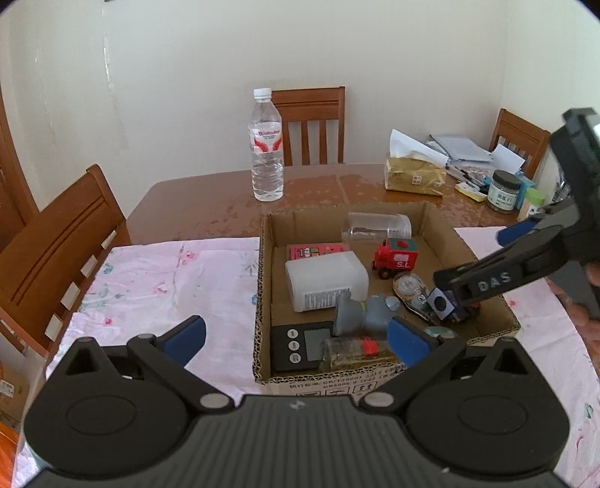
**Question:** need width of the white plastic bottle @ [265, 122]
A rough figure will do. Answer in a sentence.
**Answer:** Measured across, the white plastic bottle @ [265, 122] comes to 6 cm.

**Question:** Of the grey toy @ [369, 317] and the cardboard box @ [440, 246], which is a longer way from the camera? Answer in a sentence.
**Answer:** Depth comparison of the grey toy @ [369, 317] and the cardboard box @ [440, 246]: the farther is the cardboard box.

